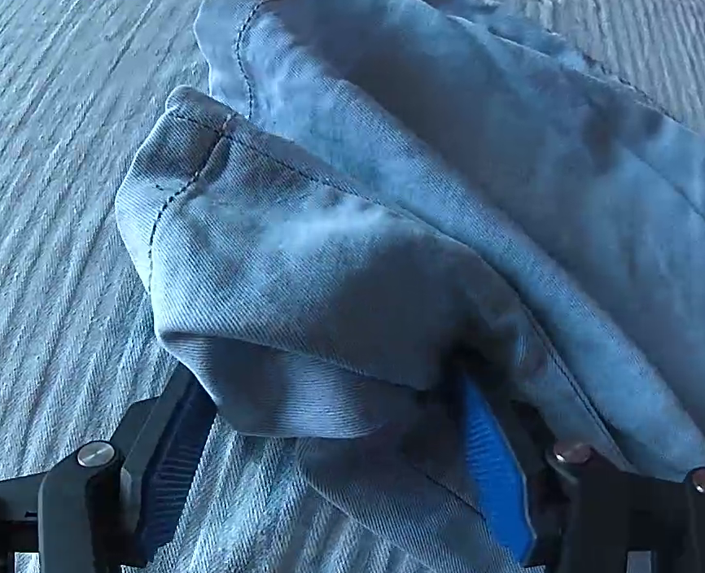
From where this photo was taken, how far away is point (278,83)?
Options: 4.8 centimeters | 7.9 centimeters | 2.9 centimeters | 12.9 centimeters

12.9 centimeters

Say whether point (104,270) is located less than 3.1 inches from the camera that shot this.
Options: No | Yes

No

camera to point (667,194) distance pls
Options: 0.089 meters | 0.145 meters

0.145 meters

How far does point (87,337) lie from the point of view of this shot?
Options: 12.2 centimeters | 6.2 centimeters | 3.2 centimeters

12.2 centimeters

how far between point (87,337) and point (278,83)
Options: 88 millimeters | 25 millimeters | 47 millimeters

88 millimeters

